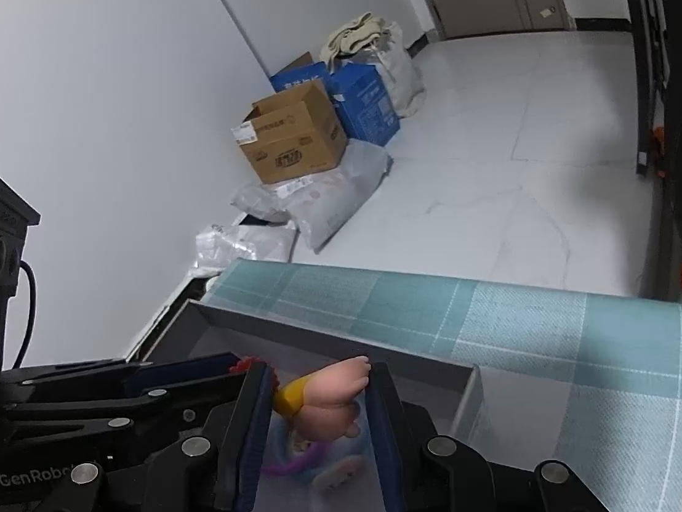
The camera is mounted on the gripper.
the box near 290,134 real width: 29 centimetres.
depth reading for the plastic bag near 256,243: 103 centimetres.
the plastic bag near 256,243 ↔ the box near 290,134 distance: 31 centimetres.
